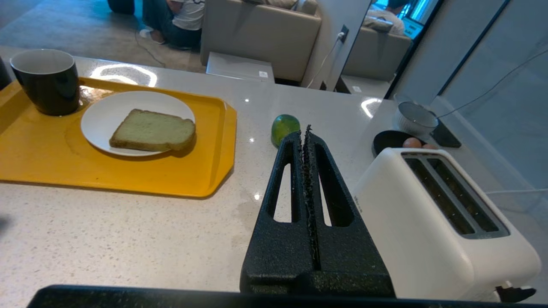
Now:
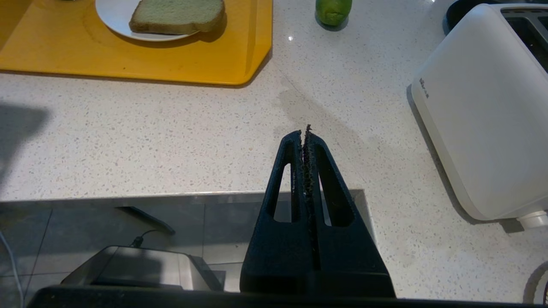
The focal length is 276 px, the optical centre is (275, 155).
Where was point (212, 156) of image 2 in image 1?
[171, 265]
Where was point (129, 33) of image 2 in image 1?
[107, 148]
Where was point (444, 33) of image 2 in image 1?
[373, 156]
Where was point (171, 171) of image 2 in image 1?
[129, 281]
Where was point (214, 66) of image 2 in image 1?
[181, 179]
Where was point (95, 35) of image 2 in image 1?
[74, 147]
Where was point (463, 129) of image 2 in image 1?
[389, 241]
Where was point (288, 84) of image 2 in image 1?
[247, 197]
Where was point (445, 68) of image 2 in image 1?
[371, 190]
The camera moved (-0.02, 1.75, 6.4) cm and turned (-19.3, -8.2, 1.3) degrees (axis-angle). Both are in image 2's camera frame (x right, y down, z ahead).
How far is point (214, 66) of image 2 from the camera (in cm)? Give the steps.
In image 1: (181, 179)
Lens distortion: small
Corrected for the turn = (181, 179) rotated by (19.3, 8.2, -1.3) degrees = (221, 87)
Shift in y = 87 - 66 = 21 px
Pixels from centre = 87 - 155 = -68 px
Depth = (focal length * move down - pixels from centre * move ahead) / shift = (276 * 1.75 - (-68) * 6.4) / 21 = (483 - (-435.2)) / 21 = 918.2 / 21 = 43.7 cm
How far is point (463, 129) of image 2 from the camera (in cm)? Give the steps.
In image 1: (389, 241)
Lens distortion: small
Corrected for the turn = (389, 241) rotated by (19.3, 8.2, -1.3) degrees = (433, 145)
Shift in x = 433 - 463 = -30 px
Pixels from centre = 433 - 275 = 158 px
Depth = (focal length * move right - pixels from centre * move ahead) / shift = (276 * (-0.02) - 158 * 6.4) / (-30) = (-5.52 - 1011.2) / (-30) = -1016.72 / (-30) = 33.9 cm
